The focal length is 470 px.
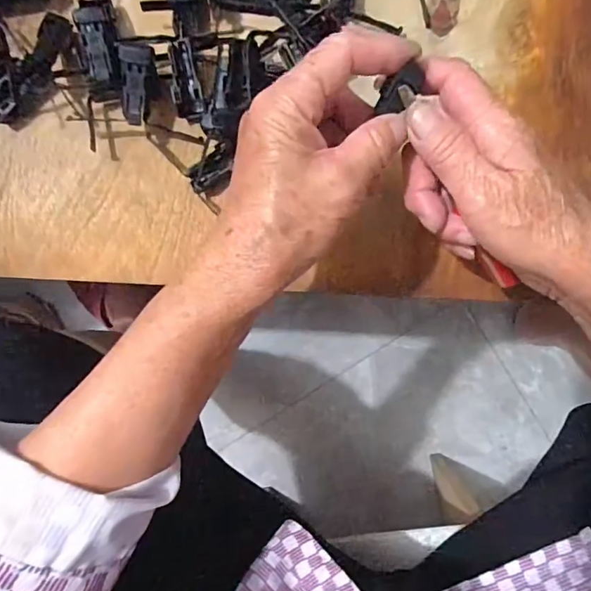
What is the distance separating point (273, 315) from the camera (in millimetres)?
716

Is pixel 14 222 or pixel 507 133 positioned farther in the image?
pixel 14 222

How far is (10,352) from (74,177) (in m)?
0.444

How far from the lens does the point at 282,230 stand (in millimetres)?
202

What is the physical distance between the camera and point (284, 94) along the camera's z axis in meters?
0.204

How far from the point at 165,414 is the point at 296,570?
213 mm

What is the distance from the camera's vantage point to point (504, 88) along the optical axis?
328 millimetres

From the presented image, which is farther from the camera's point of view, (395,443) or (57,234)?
(395,443)

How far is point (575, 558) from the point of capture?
320mm

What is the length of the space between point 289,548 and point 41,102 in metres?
0.368

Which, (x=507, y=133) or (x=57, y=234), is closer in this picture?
(x=507, y=133)

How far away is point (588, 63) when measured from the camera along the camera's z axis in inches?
12.82

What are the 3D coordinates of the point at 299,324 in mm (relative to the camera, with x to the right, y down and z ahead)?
(9, 46, 721)

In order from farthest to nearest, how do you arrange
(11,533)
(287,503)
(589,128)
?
(287,503) > (589,128) > (11,533)

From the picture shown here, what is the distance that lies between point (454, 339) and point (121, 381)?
1.900ft

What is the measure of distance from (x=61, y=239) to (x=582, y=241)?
0.324m

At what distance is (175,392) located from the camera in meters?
0.217

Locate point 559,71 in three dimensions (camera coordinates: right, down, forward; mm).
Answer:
(188, -157, 326)

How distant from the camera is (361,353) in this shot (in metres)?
0.714

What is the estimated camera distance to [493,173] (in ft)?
0.683

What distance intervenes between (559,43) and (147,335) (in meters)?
0.338

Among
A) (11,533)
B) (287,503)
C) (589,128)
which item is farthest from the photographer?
(287,503)

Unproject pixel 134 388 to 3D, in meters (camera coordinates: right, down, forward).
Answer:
(-0.070, 0.042, 0.211)
